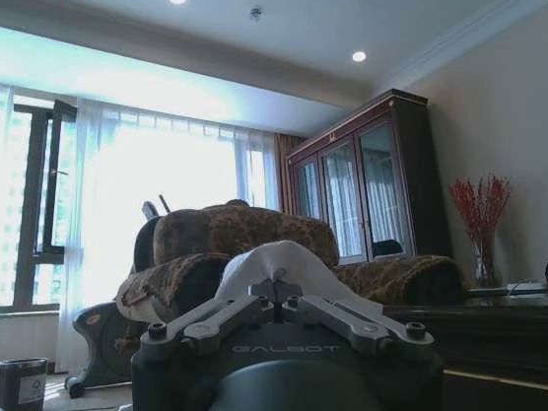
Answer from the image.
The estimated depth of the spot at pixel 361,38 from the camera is 3.11 metres.
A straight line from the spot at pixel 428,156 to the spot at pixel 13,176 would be 3.40 metres long.
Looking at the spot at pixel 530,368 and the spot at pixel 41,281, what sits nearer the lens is the spot at pixel 530,368.
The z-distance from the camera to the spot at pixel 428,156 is 3.10 metres.
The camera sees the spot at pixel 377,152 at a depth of 3.20 metres.
